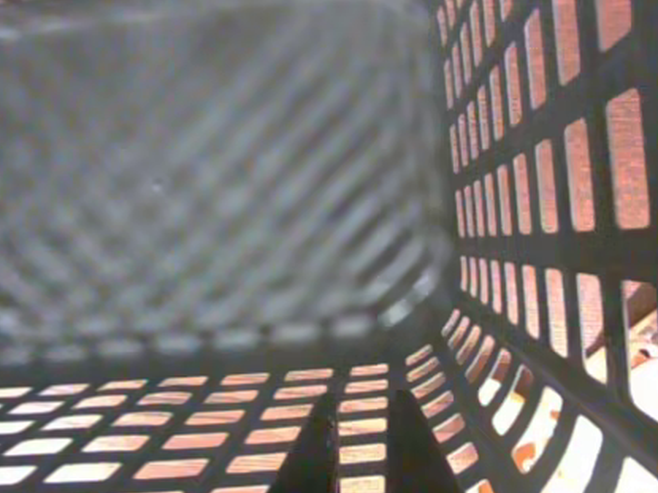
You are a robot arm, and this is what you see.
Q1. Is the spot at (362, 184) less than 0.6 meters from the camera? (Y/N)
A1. Y.

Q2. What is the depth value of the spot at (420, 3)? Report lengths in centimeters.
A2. About 29 centimeters.

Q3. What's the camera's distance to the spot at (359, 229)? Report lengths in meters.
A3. About 0.31 meters.

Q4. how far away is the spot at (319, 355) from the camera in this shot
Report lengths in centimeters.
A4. About 31 centimeters.

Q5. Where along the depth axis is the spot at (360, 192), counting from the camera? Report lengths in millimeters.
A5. About 307 millimeters.

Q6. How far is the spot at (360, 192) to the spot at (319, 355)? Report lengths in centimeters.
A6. About 10 centimeters.

